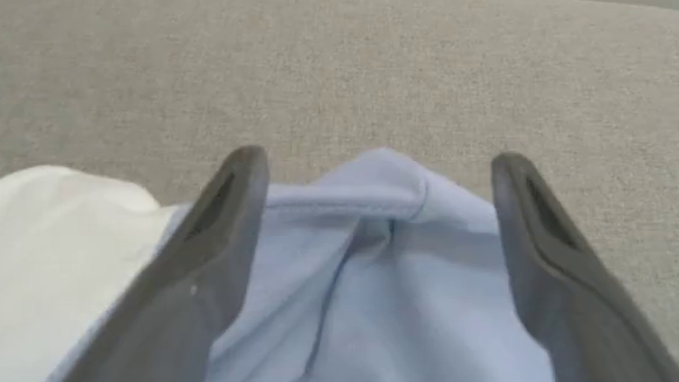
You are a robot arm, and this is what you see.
What depth does the camera see the spot at (x=48, y=26) at?
A: 9.6 cm B: 16.6 cm C: 28.7 cm
C
What's the length of the vector from the spot at (x=624, y=186) to the spot at (x=48, y=26)?
A: 41.5 cm B: 28.6 cm C: 19.8 cm D: 60.1 cm
B
Which is closer to the camera if you compare the spot at (x=219, y=89) and the spot at (x=621, y=26)?
A: the spot at (x=219, y=89) B: the spot at (x=621, y=26)
A
How far does the camera sit from the spot at (x=624, y=186)?
A: 7.0 cm B: 24.7 cm C: 13.1 cm
B
Of the two, the spot at (x=662, y=293) and the spot at (x=267, y=37), which one is farther back?
A: the spot at (x=267, y=37) B: the spot at (x=662, y=293)
A
The spot at (x=388, y=131): less than 10 cm from camera?
A: Yes B: No
B
